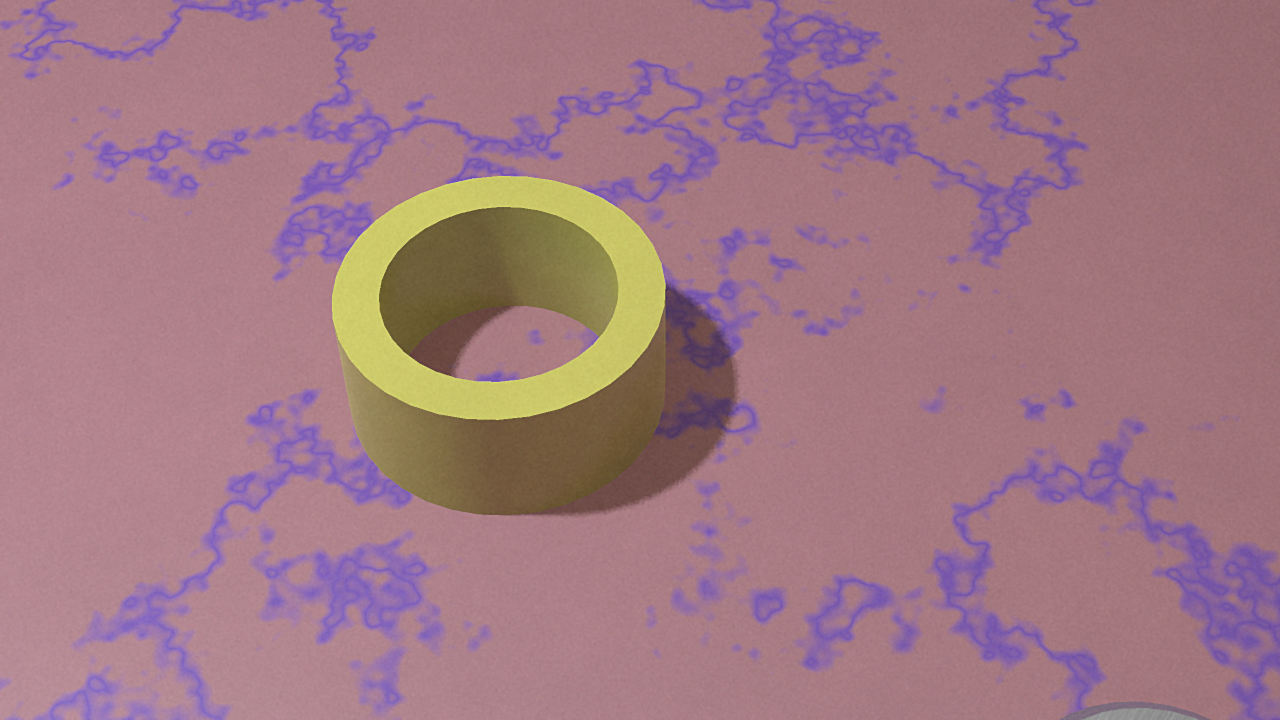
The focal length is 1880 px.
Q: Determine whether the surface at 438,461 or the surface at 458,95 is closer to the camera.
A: The surface at 438,461.
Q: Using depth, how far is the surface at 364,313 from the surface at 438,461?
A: Around 5.3 cm.
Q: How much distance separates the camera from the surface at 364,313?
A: Around 58.9 cm.
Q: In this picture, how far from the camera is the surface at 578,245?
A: Around 62.1 cm.
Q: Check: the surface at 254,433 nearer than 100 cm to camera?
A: Yes.
